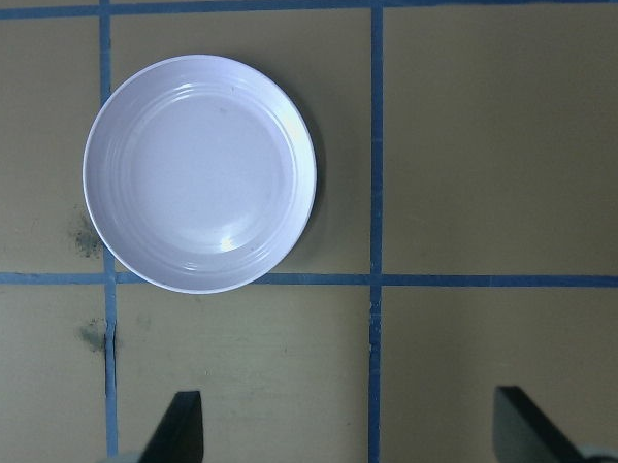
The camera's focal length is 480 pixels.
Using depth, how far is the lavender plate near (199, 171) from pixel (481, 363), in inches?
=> 11.7 in
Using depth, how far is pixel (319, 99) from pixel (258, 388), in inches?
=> 10.3 in
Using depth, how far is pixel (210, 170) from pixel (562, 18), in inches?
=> 12.8 in
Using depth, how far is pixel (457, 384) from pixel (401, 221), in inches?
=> 5.9 in
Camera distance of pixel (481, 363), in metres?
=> 0.416 m
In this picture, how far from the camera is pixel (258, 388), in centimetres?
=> 43.1 cm
